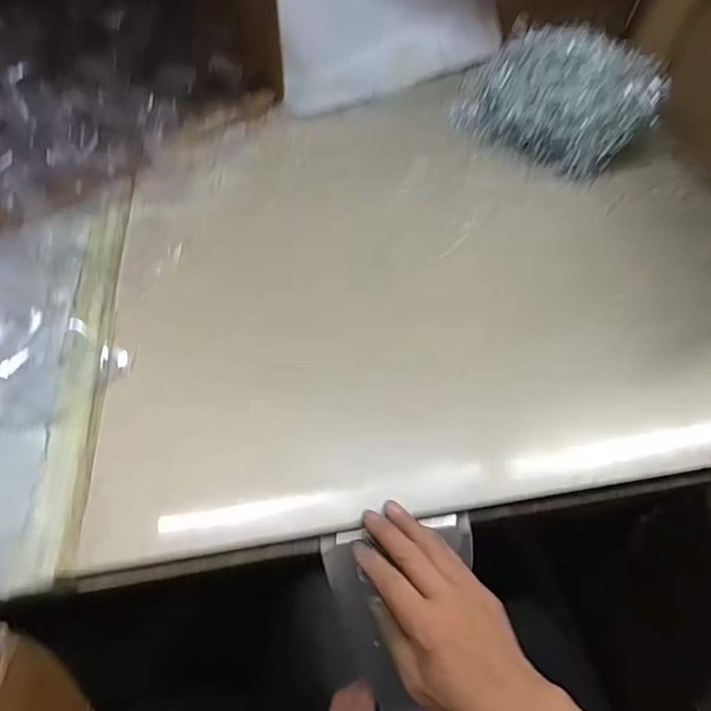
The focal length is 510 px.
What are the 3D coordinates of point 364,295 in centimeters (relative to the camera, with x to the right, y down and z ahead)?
(1.3, -8.0, 67.9)

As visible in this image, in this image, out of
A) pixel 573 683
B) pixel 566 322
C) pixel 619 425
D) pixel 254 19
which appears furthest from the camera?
pixel 573 683

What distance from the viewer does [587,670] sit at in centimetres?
96.3

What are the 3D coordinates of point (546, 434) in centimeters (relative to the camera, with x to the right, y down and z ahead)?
(21.2, 8.8, 56.2)

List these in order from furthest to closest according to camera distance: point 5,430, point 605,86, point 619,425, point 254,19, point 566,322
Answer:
1. point 254,19
2. point 605,86
3. point 566,322
4. point 619,425
5. point 5,430

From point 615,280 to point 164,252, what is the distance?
50.0 centimetres

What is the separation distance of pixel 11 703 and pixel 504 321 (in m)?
0.567

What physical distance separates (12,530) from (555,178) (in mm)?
681

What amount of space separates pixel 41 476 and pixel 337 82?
2.292 ft

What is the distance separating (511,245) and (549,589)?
2.603ft

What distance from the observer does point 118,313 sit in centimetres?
52.9

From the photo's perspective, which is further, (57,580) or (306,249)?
(306,249)

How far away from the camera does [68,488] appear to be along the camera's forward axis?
16.39 inches

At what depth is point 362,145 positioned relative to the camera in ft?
2.222

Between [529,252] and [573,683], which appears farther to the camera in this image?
[573,683]

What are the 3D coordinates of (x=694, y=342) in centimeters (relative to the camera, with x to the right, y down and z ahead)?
(34.0, -1.3, 50.7)

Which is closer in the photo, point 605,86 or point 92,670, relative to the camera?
point 92,670

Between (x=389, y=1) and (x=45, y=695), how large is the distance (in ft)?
3.126

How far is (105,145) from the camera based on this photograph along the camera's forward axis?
0.619 meters

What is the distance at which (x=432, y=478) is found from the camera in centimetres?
63.9

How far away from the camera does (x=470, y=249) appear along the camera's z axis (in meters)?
0.618

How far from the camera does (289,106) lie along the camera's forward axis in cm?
76.7

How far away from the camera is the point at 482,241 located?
0.613 metres
